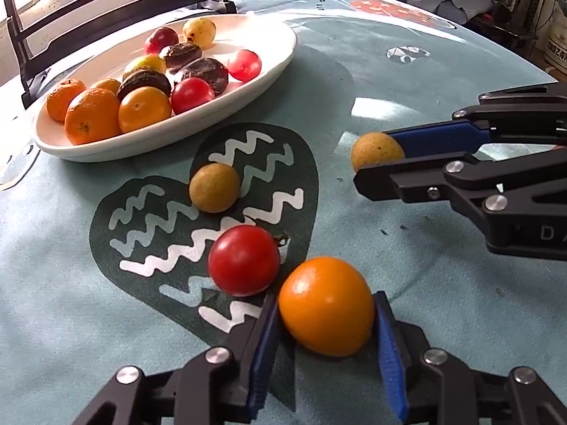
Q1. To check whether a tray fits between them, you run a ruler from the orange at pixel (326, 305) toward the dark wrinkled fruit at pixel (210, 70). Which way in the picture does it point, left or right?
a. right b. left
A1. b

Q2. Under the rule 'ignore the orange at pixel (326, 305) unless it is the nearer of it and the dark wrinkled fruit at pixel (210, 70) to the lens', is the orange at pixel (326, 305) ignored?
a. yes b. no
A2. b

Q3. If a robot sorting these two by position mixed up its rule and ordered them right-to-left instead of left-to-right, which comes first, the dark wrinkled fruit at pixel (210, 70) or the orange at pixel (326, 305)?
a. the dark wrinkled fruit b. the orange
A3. b

